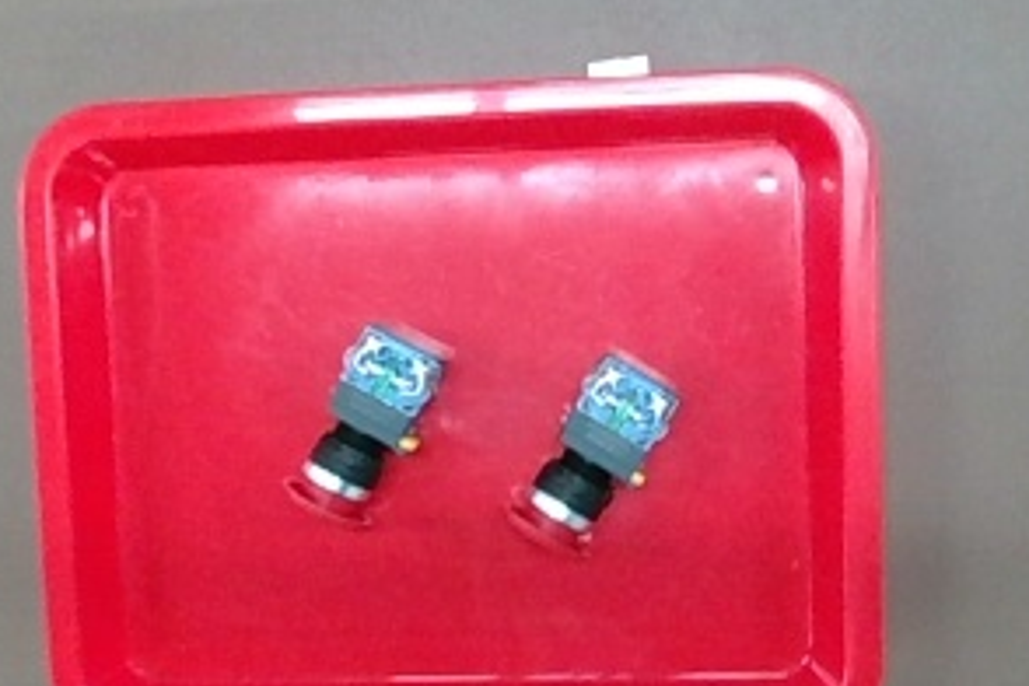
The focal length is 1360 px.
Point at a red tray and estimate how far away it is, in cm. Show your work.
Pixel: (680, 222)
Edges: (41, 439), (880, 409)
Apparent span = sqrt((880 - 41)^2 + (439 - 409)^2) = 840 px
Physical span: about 33.2 cm
Depth = focal length * physical span / apparent span = 1360 * 33.2 / 840 = 53.8 cm
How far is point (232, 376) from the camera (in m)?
0.567
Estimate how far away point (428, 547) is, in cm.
56.7
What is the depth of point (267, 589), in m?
0.575
